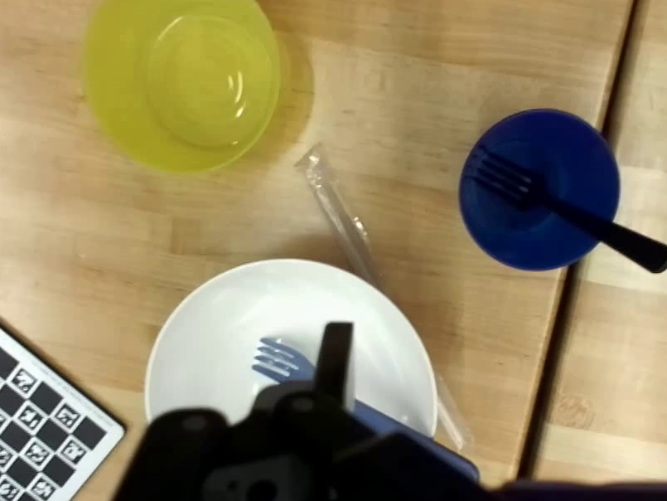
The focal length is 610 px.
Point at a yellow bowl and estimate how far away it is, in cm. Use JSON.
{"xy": [181, 49], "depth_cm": 39.6}
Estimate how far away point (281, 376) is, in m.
0.41
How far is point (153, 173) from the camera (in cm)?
41.4
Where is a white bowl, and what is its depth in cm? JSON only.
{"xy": [277, 298], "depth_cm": 40.0}
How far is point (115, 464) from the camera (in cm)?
45.5
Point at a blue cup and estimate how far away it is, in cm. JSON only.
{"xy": [542, 138], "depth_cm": 35.9}
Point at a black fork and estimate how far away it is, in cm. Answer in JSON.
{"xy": [513, 182], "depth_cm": 38.8}
